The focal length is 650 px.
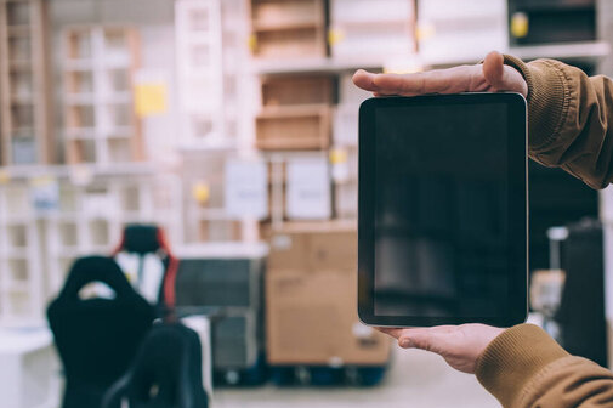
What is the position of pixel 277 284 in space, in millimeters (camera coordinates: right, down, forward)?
(-214, 595, 4803)

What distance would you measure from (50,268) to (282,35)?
3348 mm

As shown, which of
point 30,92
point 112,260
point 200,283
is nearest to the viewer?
point 112,260

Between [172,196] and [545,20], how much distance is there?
389 cm

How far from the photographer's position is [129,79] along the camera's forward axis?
271 inches

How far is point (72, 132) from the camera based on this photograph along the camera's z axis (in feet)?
22.7

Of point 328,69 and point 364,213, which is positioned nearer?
point 364,213

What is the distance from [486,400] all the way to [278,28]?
383 cm

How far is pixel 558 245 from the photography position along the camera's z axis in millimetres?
5821

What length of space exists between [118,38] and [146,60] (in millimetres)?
364

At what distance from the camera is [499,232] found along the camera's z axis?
73cm

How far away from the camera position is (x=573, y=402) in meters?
0.58

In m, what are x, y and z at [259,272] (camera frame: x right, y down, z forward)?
(-0.36, 0.53, 5.00)

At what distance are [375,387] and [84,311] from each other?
266 cm

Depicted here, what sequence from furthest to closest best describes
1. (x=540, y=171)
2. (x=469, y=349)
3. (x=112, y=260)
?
(x=540, y=171) → (x=112, y=260) → (x=469, y=349)

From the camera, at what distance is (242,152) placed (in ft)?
22.2

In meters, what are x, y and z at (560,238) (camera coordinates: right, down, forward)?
(1.97, 0.27, 5.04)

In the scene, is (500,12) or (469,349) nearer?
(469,349)

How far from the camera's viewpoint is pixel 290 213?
5588 millimetres

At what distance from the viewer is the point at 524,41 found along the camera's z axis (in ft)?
18.8

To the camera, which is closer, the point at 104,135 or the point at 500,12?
the point at 500,12

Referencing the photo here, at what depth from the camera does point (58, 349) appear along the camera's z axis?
105 inches

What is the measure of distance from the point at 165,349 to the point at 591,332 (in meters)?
1.81
